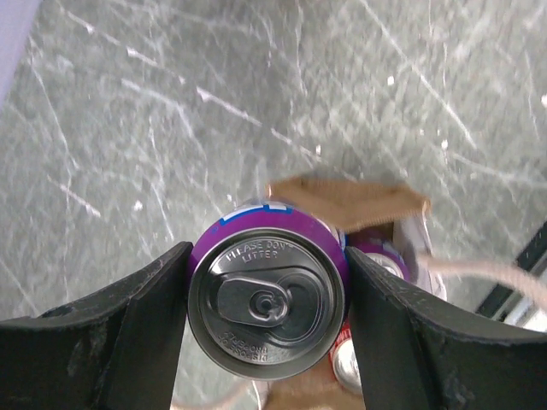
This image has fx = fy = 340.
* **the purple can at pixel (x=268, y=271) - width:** 0.055 m
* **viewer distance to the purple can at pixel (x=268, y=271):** 0.112 m
